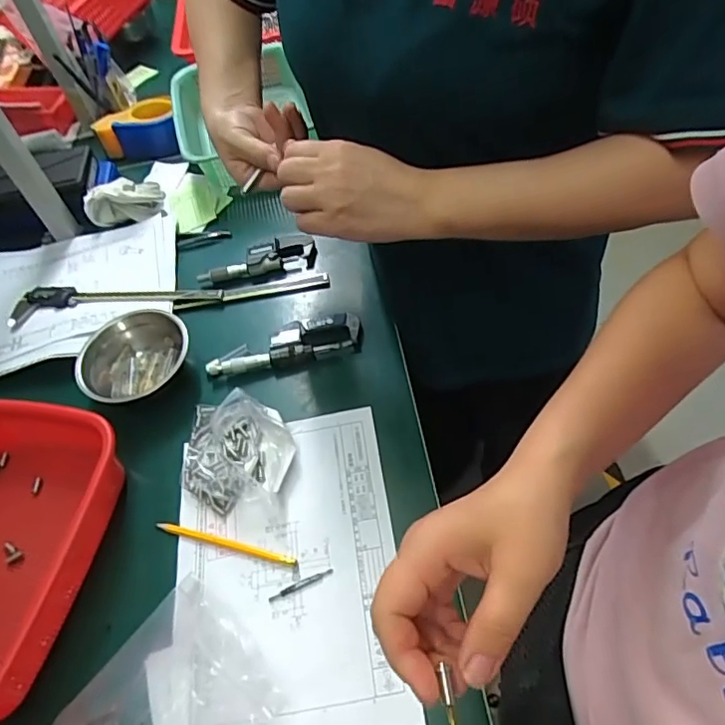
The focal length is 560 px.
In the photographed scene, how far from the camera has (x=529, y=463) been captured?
0.287 metres

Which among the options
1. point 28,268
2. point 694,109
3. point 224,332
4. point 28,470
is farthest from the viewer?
point 28,268

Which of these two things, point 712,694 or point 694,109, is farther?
point 694,109

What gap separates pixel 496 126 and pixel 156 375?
0.447m

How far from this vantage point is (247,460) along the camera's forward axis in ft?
1.900

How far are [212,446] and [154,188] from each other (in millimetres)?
406

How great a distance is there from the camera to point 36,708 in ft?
1.600

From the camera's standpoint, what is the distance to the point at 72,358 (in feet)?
2.161

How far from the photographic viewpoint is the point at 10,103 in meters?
0.895

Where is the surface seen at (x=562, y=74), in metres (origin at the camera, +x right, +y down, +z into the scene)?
(0.131, -0.189, 0.368)

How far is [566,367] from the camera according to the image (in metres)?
0.700

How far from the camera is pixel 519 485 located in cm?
27.7

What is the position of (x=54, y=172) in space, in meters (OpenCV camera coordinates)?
(-0.414, -0.255, 0.753)

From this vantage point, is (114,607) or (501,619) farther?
(114,607)

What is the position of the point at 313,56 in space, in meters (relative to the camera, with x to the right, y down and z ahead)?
(-0.041, -0.252, 0.462)

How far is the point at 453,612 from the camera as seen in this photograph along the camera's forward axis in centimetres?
29.9

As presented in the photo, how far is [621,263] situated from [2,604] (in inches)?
27.46

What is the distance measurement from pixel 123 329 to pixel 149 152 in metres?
0.398

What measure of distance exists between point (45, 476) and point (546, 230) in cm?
54.2

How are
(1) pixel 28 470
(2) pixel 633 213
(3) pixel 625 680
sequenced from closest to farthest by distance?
(3) pixel 625 680, (2) pixel 633 213, (1) pixel 28 470

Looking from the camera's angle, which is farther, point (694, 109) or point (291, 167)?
point (291, 167)

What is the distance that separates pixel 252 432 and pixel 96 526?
0.175 meters

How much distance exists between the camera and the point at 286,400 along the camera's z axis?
65.3 centimetres
